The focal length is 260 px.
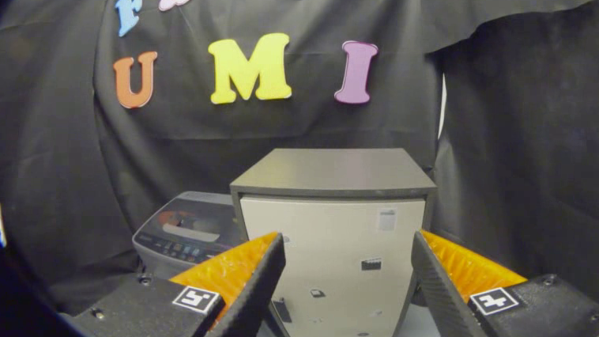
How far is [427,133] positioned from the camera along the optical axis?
78.6 centimetres

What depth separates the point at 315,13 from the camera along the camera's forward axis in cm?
72.3

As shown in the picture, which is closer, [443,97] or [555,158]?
[555,158]

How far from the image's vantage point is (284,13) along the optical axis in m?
0.74

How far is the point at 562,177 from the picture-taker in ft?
1.04

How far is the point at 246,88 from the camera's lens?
0.85 meters

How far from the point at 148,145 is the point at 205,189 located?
1.135 feet

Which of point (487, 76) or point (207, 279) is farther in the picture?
point (487, 76)

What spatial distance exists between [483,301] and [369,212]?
1.109ft

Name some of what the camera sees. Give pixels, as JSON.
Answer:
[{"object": "cabinet", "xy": [335, 244]}]

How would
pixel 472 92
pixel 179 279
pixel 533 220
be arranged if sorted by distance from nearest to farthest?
pixel 179 279, pixel 533 220, pixel 472 92

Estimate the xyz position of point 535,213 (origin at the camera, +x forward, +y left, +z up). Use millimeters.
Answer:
(409, -552, -158)

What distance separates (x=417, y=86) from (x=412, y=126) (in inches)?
6.31

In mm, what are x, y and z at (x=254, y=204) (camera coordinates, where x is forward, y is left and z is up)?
(423, 77, -70)

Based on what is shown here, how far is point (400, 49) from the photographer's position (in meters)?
0.73

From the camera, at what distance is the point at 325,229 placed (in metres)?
0.41

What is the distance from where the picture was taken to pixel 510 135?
47.3cm

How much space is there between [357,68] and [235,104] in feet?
1.51
